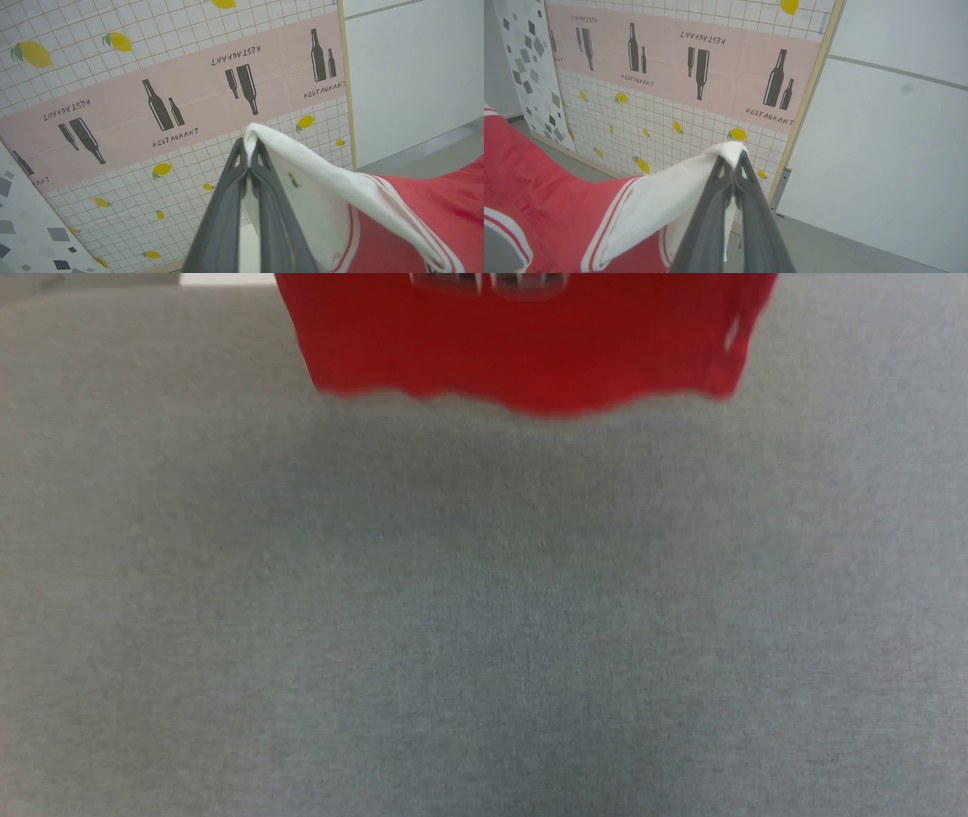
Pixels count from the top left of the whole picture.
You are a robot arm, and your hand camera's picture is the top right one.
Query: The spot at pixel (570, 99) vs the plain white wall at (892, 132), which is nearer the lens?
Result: The plain white wall at (892, 132).
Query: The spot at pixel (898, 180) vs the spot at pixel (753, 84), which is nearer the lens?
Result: The spot at pixel (753, 84).
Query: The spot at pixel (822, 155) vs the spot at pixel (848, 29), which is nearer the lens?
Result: The spot at pixel (848, 29).
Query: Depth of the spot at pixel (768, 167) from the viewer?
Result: 76.1 cm.
